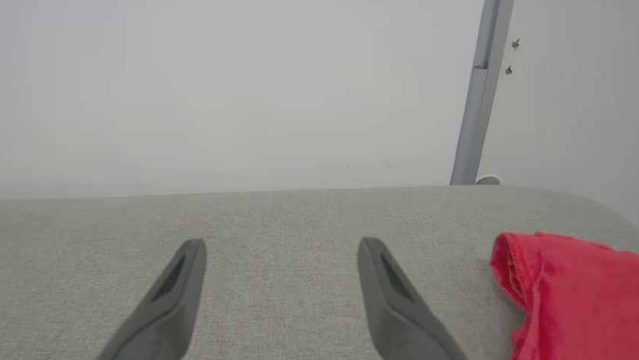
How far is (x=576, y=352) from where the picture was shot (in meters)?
0.23

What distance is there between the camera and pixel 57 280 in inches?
11.64

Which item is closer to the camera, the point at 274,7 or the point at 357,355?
the point at 357,355

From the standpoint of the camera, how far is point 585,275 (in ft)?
0.85

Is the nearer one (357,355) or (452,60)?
(357,355)

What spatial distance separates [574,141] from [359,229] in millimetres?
536

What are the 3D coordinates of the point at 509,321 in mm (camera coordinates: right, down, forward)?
(131, 99, 277)

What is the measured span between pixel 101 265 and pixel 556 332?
342 millimetres

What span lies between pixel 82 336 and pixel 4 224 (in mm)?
242

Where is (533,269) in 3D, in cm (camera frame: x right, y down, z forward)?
(14.1, 6.0, 26.7)

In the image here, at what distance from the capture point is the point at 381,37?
0.54 metres

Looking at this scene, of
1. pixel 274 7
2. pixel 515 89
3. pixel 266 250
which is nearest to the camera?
pixel 266 250

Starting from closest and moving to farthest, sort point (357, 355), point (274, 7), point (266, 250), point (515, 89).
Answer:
point (357, 355) → point (266, 250) → point (274, 7) → point (515, 89)

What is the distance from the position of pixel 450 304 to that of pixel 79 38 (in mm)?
571

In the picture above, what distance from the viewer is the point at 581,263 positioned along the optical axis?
0.872 feet

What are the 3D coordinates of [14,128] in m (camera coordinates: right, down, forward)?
(-0.495, -0.085, 0.557)

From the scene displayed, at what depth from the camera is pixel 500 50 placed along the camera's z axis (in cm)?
62.1

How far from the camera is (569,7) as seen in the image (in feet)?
1.98

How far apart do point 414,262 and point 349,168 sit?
320 millimetres

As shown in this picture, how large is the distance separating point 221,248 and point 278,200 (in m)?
0.10

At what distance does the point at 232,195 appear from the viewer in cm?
44.0

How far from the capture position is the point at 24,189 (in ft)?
1.99

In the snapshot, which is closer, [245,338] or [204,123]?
[245,338]
